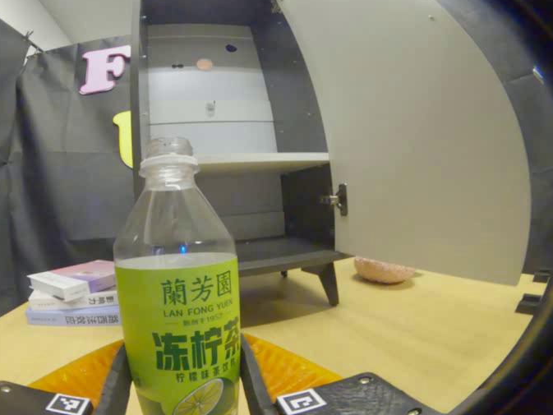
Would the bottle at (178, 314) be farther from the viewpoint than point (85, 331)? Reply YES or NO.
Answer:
NO
